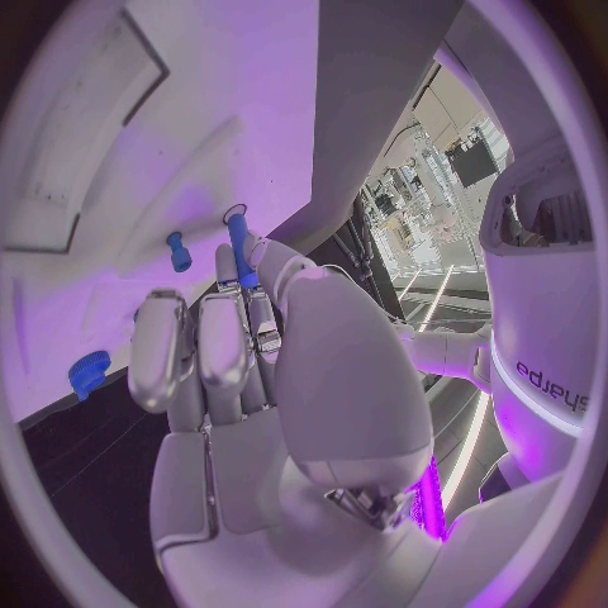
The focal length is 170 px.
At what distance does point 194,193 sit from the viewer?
84mm

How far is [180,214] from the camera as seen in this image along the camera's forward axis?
0.288 ft

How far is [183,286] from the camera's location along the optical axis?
0.552ft

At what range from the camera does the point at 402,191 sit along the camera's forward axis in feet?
8.401

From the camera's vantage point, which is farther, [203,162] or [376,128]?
[376,128]

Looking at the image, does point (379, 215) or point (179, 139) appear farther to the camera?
point (379, 215)

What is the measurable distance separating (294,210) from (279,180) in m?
0.085

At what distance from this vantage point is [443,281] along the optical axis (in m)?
3.156

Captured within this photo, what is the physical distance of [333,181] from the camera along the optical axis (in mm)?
220

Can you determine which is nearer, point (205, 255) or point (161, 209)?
point (161, 209)

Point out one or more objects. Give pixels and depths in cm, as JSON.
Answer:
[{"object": "blue pin", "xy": [238, 242], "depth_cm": 12.2}]

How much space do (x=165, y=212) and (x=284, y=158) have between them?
0.303 feet

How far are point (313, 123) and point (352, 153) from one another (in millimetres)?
106

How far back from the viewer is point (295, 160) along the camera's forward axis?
0.128 meters

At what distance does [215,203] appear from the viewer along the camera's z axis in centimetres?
10.5

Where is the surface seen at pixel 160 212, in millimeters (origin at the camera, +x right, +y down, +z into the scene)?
(-79, -42, 74)

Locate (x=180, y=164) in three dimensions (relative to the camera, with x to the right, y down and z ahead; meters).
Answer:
(-0.058, -0.055, 0.062)

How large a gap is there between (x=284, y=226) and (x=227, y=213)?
135 millimetres
